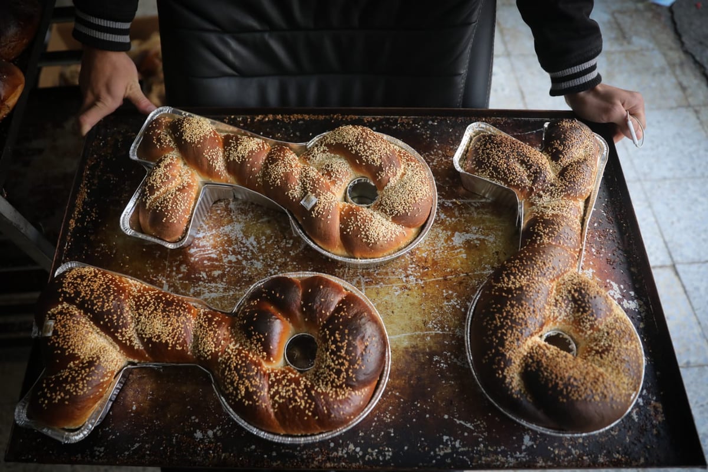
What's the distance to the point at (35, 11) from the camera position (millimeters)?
1134 millimeters.
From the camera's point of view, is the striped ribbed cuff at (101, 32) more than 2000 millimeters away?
No.
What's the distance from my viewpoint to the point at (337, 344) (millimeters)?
746 millimeters.
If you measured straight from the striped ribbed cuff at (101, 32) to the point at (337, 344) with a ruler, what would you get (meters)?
0.609 meters.
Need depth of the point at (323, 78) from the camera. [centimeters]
104.5 centimeters.
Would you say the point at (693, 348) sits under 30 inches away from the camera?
No.
